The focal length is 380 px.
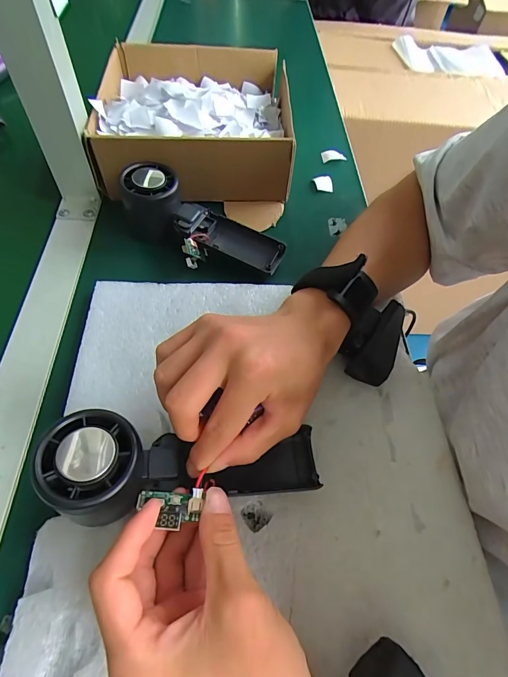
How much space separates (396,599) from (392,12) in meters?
1.451

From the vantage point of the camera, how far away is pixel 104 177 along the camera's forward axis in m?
0.385

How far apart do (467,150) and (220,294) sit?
0.751ft

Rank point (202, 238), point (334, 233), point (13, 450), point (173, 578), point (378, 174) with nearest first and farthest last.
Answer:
point (173, 578) → point (13, 450) → point (202, 238) → point (334, 233) → point (378, 174)

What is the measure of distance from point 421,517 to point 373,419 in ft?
0.230

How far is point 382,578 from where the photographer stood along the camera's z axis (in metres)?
0.229

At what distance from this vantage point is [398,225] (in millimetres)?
330

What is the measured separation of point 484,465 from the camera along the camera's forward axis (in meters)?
0.240

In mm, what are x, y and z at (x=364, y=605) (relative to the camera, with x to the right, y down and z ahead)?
(65, 158, 222)

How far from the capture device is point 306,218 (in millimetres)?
411

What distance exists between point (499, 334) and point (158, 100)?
39.6cm

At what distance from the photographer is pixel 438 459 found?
10.59 inches

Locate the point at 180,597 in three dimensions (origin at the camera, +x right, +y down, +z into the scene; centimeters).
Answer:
(-3.8, 13.5, 19.6)

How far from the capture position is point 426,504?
0.254 m

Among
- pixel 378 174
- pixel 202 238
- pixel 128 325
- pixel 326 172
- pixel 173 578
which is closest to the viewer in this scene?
pixel 173 578

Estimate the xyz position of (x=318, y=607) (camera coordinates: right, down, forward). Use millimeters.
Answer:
(38, 159, 223)

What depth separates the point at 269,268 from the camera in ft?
1.139

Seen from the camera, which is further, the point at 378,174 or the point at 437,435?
the point at 378,174

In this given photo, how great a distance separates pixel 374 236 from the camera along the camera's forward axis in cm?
33.0

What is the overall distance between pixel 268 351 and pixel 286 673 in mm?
139

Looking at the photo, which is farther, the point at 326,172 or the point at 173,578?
the point at 326,172

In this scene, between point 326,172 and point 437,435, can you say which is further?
point 326,172

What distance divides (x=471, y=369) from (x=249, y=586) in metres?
0.234
